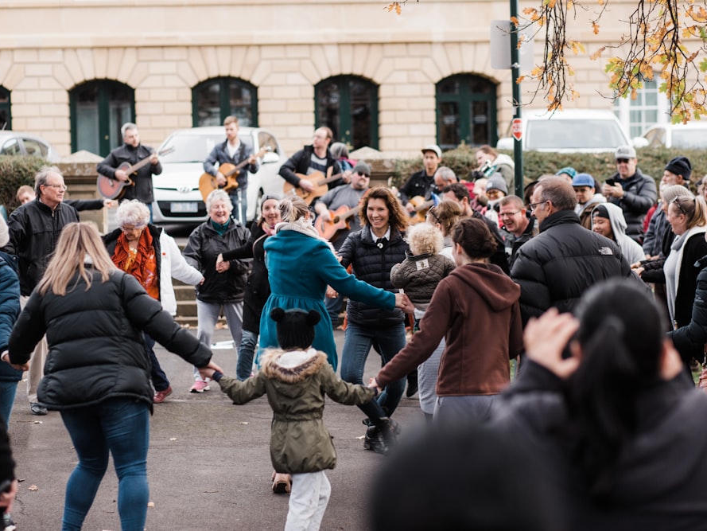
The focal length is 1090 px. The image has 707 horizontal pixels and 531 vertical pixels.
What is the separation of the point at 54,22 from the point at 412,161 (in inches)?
622

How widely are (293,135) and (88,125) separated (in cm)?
590

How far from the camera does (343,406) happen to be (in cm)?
995

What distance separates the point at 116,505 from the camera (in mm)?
6749

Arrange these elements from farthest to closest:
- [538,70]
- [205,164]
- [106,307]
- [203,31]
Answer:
1. [203,31]
2. [205,164]
3. [538,70]
4. [106,307]

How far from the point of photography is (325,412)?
948cm

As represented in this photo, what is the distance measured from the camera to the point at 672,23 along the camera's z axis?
8.91m

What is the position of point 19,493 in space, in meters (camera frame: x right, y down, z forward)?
(-2.15, 1.47, 6.99)

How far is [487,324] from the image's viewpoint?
588cm

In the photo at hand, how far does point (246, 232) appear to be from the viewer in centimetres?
1055

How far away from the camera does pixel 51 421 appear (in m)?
9.10

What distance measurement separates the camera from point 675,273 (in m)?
8.16

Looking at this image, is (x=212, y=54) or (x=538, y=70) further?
(x=212, y=54)

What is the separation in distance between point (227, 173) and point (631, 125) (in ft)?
57.5

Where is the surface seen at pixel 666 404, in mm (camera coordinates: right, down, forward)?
(748, 331, 2618)

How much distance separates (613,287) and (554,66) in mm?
6715

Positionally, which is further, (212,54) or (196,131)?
(212,54)

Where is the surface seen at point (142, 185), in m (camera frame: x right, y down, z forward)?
(-2.97, -1.12, 15.36)

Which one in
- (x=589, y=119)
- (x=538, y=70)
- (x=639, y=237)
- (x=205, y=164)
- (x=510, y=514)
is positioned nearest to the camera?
(x=510, y=514)

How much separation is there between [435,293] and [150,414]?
1630 mm

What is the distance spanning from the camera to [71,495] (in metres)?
5.53

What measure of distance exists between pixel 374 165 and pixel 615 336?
50.7ft

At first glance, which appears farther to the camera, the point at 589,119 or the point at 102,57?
the point at 102,57
